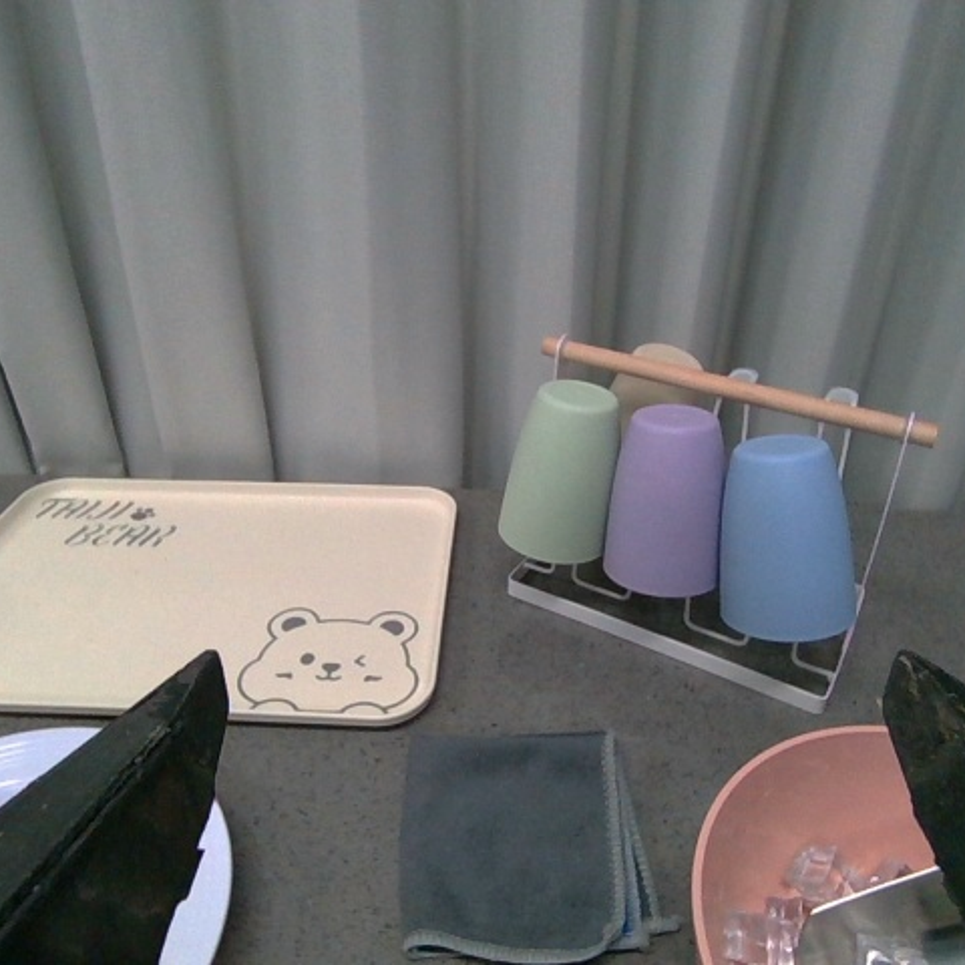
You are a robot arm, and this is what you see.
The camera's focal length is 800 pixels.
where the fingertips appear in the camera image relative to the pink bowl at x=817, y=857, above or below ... above
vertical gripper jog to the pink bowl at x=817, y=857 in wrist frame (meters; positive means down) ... 0.262
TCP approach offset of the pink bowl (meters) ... 0.160
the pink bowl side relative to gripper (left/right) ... right
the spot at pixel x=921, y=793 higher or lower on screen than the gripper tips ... lower
